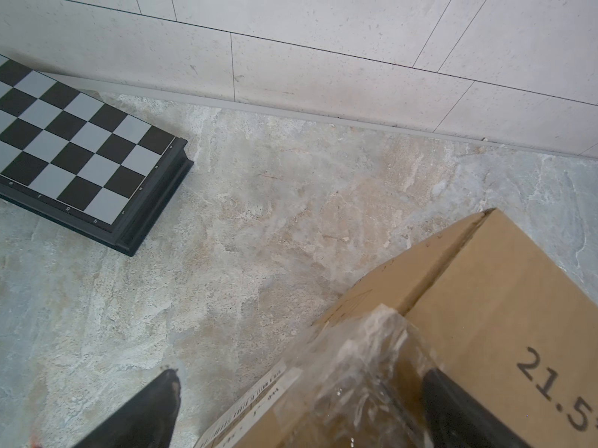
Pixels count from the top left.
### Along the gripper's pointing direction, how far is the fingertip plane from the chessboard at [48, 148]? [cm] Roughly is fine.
20 cm

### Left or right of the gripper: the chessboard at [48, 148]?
Left

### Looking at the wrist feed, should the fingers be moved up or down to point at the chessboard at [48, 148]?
Up

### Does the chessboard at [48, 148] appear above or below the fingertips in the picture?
Above

